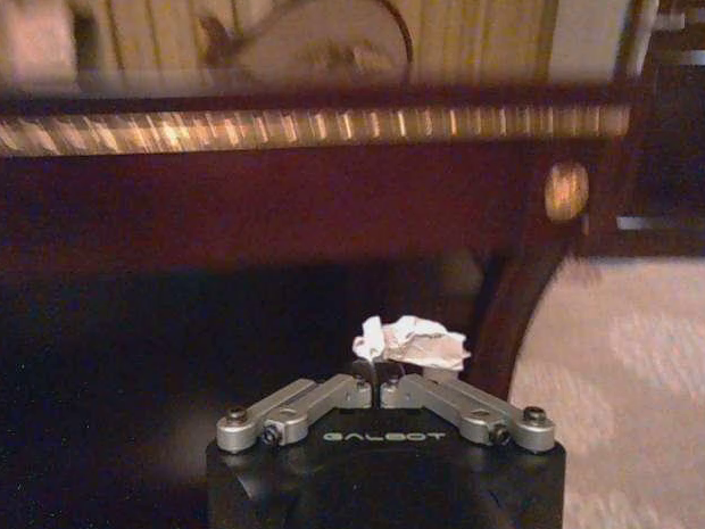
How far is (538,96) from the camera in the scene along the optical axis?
41.1 cm

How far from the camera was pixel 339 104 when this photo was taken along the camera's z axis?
388mm

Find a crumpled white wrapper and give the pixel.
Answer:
(412, 342)

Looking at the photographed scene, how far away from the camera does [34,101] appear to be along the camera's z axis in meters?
0.347

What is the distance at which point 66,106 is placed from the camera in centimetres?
35.0

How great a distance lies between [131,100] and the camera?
357 mm

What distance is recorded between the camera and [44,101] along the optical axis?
1.141 ft
